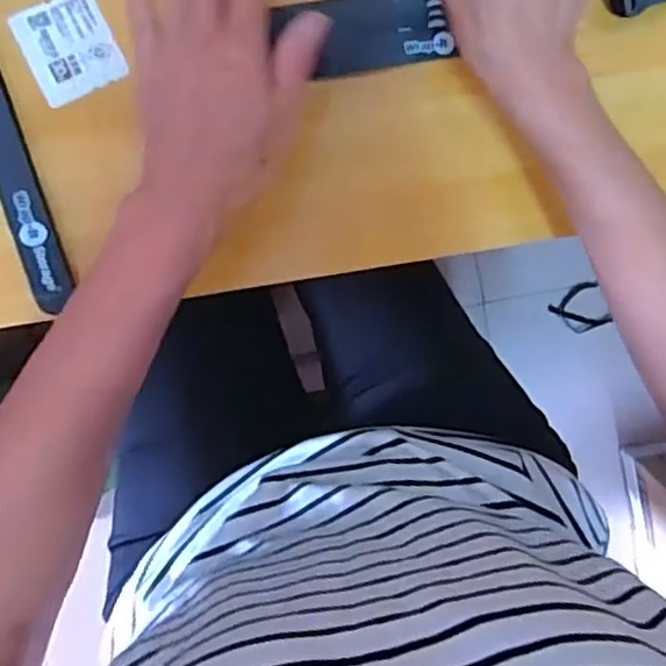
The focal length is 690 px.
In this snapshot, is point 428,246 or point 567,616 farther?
point 428,246

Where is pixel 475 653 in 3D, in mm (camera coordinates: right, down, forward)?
(53, 110, 266)

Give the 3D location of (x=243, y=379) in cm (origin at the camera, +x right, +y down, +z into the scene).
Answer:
(-6.3, 2.9, 53.9)

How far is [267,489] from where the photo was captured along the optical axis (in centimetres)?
44.7

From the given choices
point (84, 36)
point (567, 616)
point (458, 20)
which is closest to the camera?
point (567, 616)

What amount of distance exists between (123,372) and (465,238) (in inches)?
8.04

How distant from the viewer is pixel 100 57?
0.40 m

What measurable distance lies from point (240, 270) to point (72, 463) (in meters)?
0.13

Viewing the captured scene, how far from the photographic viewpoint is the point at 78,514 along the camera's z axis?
33.8 cm

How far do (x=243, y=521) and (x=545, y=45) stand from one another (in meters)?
0.31

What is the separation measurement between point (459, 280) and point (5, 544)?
2.238ft

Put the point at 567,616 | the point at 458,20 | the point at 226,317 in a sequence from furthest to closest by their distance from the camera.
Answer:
1. the point at 226,317
2. the point at 458,20
3. the point at 567,616

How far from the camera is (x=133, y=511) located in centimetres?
53.8

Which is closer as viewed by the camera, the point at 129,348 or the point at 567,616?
the point at 567,616

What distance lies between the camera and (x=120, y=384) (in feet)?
1.10

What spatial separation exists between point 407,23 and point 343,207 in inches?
4.64

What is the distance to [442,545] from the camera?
344mm

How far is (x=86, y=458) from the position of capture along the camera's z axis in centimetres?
33.4

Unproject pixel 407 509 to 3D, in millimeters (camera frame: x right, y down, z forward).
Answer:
(42, 89, 388)

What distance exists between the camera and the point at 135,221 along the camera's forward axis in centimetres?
32.3

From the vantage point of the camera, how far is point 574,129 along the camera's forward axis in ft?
1.05

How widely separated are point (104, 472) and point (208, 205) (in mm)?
130

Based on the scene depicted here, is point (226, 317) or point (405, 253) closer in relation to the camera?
point (405, 253)
